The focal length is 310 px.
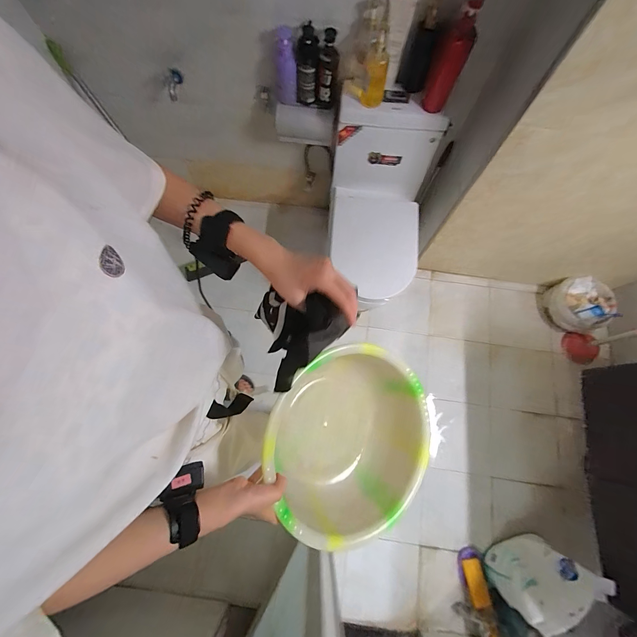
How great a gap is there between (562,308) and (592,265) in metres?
0.214

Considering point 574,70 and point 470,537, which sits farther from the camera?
point 470,537

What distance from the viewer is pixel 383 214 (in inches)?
48.91

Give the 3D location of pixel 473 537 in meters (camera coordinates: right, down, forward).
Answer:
(0.634, 0.900, 1.253)

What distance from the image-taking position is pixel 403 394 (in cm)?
70.0

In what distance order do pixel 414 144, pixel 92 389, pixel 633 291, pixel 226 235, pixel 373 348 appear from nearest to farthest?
pixel 92 389 < pixel 226 235 < pixel 373 348 < pixel 414 144 < pixel 633 291

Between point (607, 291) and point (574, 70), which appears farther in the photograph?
point (607, 291)

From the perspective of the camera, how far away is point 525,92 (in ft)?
3.085

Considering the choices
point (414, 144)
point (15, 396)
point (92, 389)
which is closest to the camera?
point (15, 396)

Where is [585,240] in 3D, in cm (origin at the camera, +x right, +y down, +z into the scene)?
(101.0, -29.5, 115.5)

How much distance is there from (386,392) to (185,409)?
1.543ft

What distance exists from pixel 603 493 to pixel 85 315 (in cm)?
138.1

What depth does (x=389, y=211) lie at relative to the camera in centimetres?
122.8

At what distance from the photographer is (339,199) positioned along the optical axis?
1.320m

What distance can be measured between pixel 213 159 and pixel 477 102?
108.9 cm

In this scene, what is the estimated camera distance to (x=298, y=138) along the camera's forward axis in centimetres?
118.1

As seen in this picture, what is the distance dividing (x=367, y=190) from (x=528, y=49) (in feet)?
2.000

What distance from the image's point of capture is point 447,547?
124.2cm

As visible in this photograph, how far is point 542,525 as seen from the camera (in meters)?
1.236

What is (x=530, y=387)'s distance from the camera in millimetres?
1428

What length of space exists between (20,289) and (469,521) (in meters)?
1.615

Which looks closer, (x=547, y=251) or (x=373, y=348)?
(x=373, y=348)

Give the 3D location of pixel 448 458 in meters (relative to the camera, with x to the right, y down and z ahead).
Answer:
(0.587, 0.629, 1.375)
